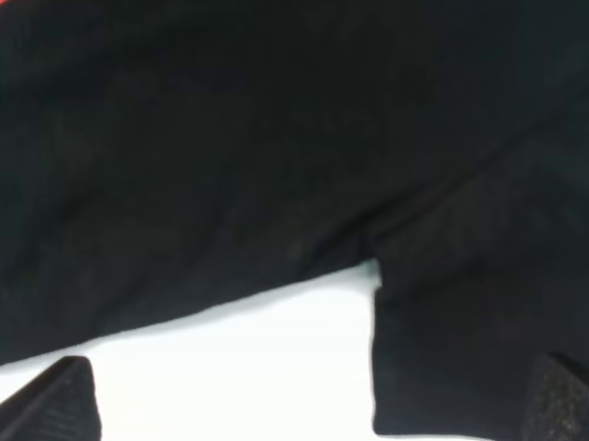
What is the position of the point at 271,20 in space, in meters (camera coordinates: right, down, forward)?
(-0.007, -0.060, 0.180)

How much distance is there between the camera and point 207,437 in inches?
9.18

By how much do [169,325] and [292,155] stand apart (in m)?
0.078

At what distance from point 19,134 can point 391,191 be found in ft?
0.401

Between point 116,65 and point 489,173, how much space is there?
123 mm

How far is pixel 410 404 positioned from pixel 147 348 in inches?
3.93

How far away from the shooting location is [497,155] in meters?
0.190

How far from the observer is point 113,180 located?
0.650 ft

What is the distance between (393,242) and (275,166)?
0.047 metres

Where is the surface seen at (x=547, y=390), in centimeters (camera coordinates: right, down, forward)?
(4.6, 3.1, 10.8)

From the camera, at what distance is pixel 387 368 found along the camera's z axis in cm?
21.9

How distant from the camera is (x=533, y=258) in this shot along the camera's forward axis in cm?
20.2

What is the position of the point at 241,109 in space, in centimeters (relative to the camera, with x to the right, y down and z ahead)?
(-1.7, -3.5, 18.9)

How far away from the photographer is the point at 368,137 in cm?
19.0

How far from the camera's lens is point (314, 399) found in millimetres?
225

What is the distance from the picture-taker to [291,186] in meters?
0.197

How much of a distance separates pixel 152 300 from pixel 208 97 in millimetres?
74

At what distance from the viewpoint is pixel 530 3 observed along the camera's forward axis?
174mm
